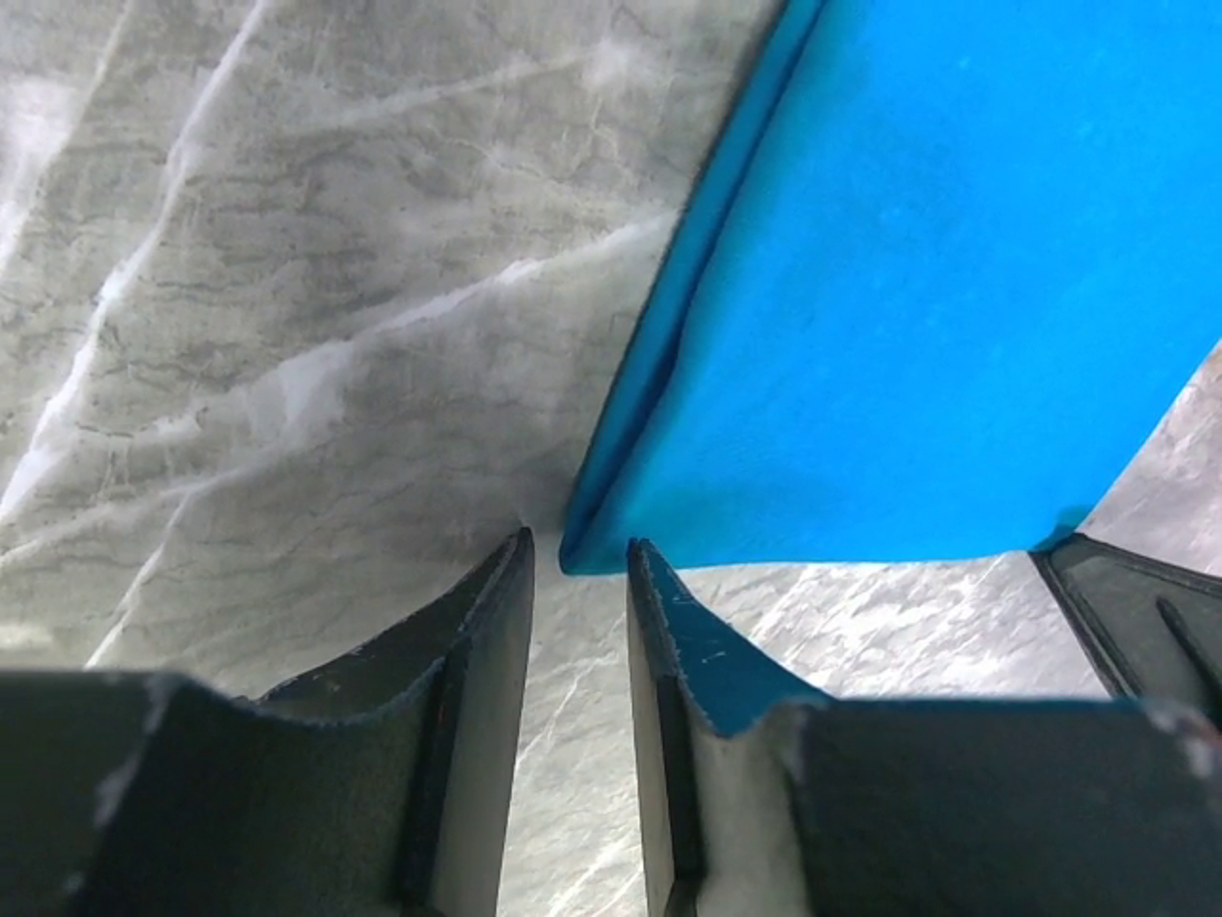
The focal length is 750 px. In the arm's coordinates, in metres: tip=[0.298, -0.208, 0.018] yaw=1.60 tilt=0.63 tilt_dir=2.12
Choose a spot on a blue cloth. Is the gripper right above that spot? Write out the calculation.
Blue cloth: pixel (936, 300)
Spot straight below the gripper: (561, 533)
Offset right in the image ≈ 0.095 m
Offset up in the image ≈ 0.034 m
Image right, in the arm's axes = (cos(yaw), sin(yaw)) = (cos(1.60), sin(1.60)) = (-0.029, 1.000)
Image up, in the arm's axes = (-sin(yaw), cos(yaw)) = (-1.000, -0.029)
Move = offset right × image right + offset up × image up = 0.095 × (-0.029, 1.000) + 0.034 × (-1.000, -0.029) = (-0.037, 0.094) m
Target = tip + move = (0.298, -0.208) + (-0.037, 0.094) = (0.261, -0.114) m
Distance to move = √((-0.037)² + 0.094²) = 0.101 m
Lined up (within 0.02 m)? 0.101 ≥ 0.02, so no
